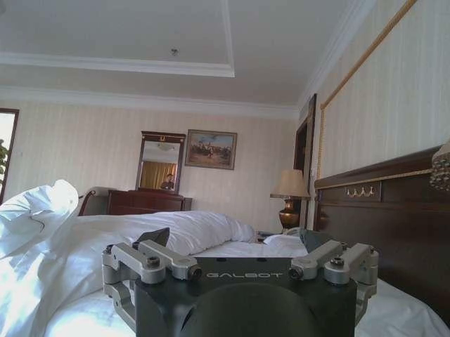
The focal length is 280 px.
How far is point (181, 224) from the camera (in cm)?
160.5
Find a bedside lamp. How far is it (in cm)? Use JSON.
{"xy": [291, 189], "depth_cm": 283.5}
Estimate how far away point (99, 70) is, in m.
3.641
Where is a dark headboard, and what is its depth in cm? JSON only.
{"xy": [383, 205], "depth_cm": 126.3}
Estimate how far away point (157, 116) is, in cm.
445.3
